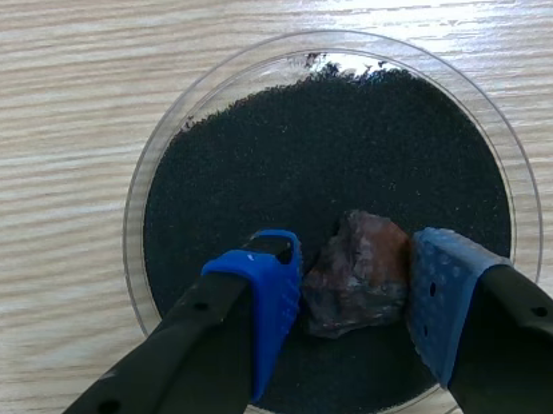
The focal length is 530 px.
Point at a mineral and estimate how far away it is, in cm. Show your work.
Location: (354, 290)
Edge pixels: (353, 330), (359, 210)
Size in pixels = sqrt((359 - 353)^2 + (330 - 210)^2) = 120 px
Physical size ≈ 3.1 cm
Distance = focal length * physical size / size in pixels = 530 * 3.1 / 120 = 13.7 cm
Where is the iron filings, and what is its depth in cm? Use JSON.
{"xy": [315, 163], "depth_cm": 12.2}
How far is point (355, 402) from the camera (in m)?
0.127
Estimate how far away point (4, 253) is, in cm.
12.2
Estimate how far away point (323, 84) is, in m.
0.122
